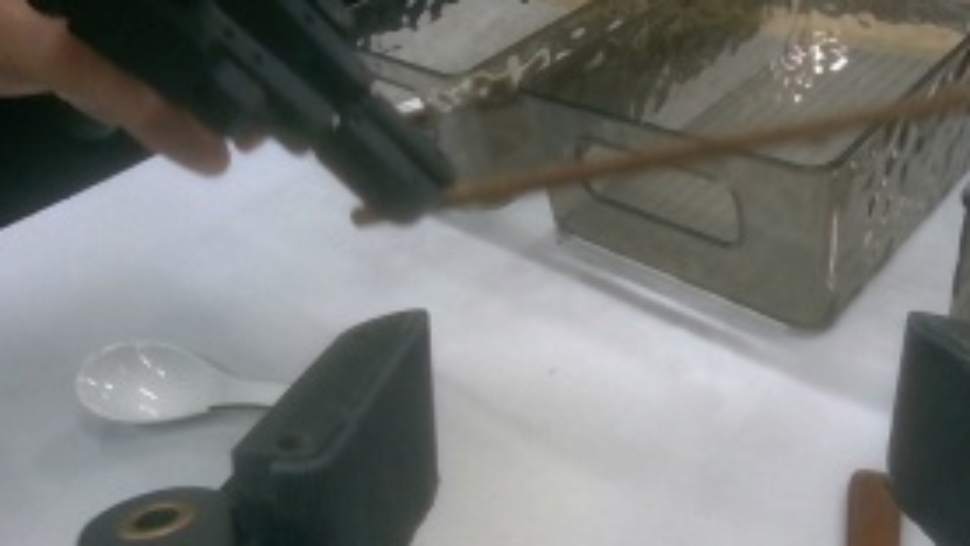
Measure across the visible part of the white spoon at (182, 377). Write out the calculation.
Actual span ≈ 3.0 cm
Endpoints: (182, 351), (182, 418)
Span in pixels = 418 - 351 = 67 px
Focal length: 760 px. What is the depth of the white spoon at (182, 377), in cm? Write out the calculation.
Distance from the camera = focal length * actual span / span in pixels = 760 * 3.0 / 67 = 34.0 cm
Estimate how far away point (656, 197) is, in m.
0.32
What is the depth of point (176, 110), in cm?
23.5
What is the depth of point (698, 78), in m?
0.43
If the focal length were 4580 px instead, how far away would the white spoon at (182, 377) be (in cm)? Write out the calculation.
Distance from the camera = focal length * actual span / span in pixels = 4580 * 3.0 / 67 = 205.1 cm
